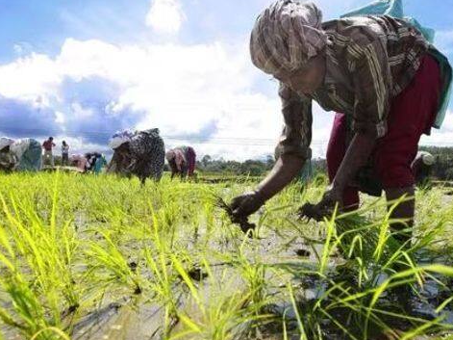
**Question:** Who's closer to the camera, the crouching worker @ column 348, row 87 or the teal cloth @ column 428, row 34?
**Answer:** the crouching worker

**Question:** Could you tell me the width of the patterned head wrap @ column 287, row 36?
**Answer:** ~0.25 m

**Question:** Checking: how far is the striped shirt from my camera right now?
**Answer:** ~1.41 m

